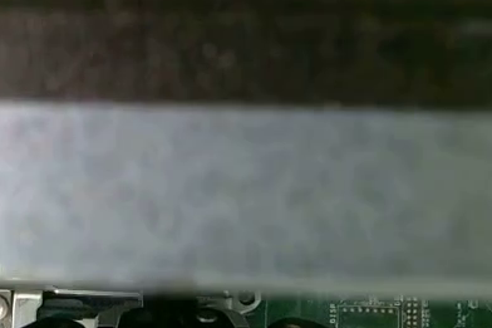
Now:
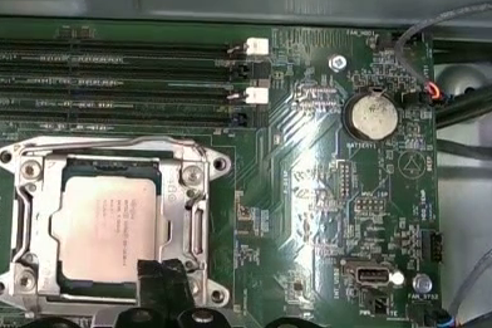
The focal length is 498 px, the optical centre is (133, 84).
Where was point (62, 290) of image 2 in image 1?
out of view
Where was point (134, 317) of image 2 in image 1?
on the gripper
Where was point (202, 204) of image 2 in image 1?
out of view
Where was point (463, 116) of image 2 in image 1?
out of view
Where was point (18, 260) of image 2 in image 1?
out of view
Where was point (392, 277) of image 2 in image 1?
out of view
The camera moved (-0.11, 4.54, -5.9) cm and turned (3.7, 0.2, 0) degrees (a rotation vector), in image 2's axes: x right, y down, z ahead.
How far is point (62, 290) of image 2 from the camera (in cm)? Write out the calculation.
Match in image 1: out of view, so can't triangulate
Estimated depth ≈ 20.9 cm
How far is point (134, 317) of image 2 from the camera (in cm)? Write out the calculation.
Match in image 1: it moves with the camera, so can't triangulate
Estimated depth ≈ 11.2 cm
